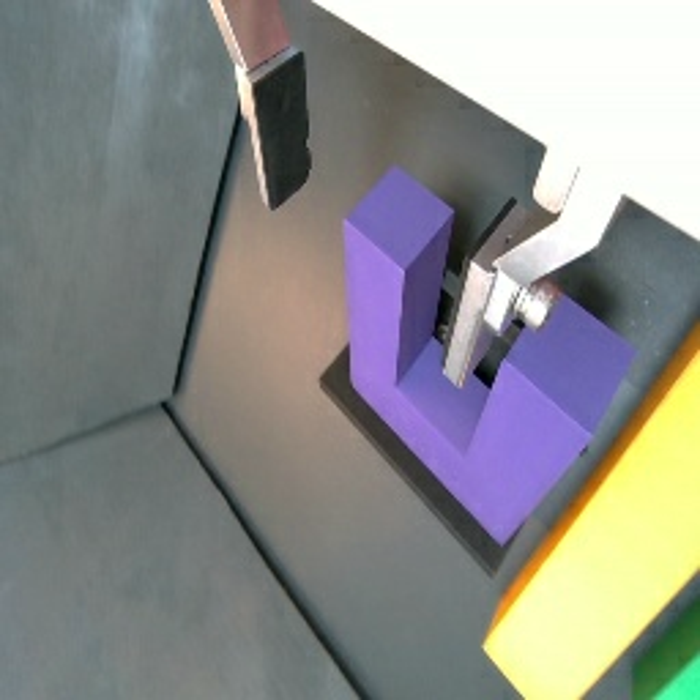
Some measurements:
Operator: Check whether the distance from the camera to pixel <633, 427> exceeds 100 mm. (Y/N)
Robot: Y
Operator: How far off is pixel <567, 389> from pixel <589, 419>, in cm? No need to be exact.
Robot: 1
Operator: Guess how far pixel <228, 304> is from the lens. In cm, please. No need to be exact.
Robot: 34
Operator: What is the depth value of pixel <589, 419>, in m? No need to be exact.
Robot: 0.12
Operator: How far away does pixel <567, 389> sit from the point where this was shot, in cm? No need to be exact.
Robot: 13
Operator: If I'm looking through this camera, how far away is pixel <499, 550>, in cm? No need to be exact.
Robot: 21
